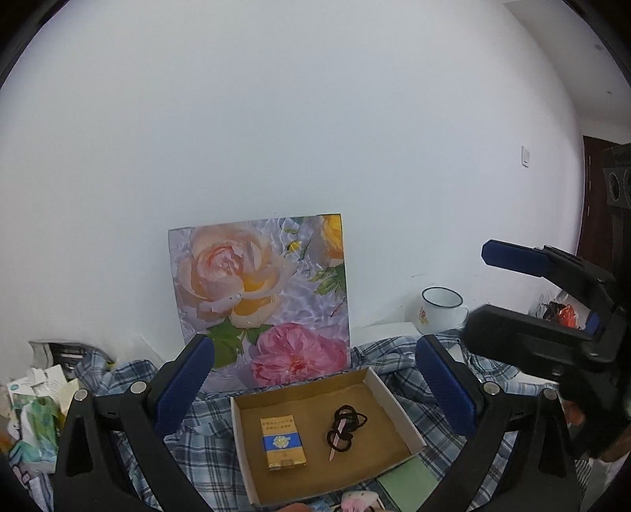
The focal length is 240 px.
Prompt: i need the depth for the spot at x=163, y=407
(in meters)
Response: 0.059 meters.

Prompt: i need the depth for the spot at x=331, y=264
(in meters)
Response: 0.415 meters.

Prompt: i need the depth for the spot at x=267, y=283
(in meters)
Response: 0.388 meters.

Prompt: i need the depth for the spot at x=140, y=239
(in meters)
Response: 0.342 meters.

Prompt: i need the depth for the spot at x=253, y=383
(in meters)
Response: 0.389 meters.

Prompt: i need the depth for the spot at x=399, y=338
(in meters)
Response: 0.472 meters.

